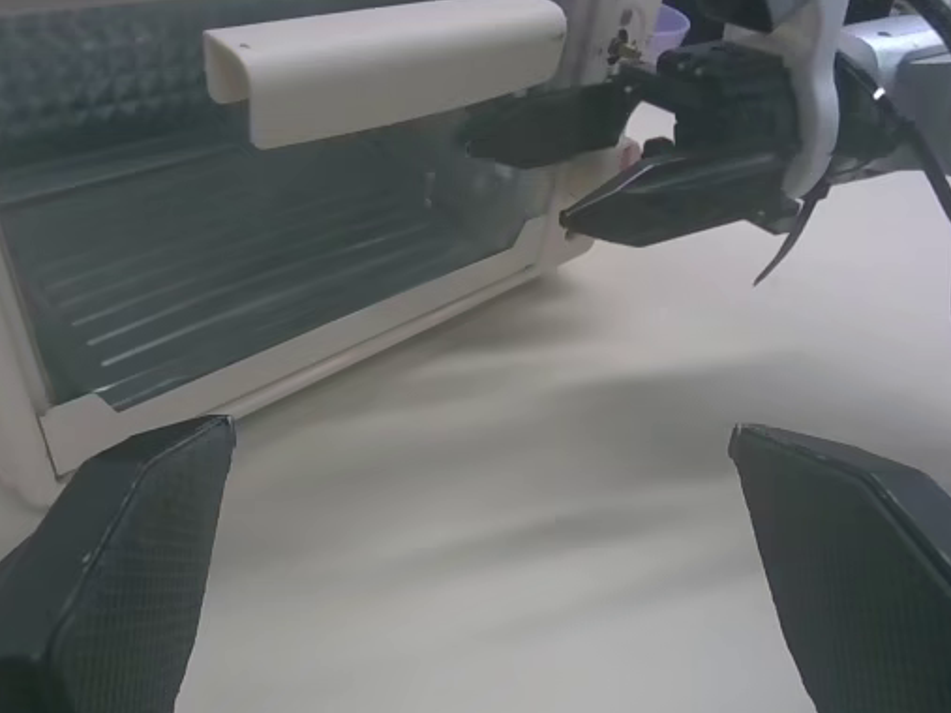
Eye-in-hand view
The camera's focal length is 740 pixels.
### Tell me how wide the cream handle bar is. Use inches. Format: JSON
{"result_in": 1.2}

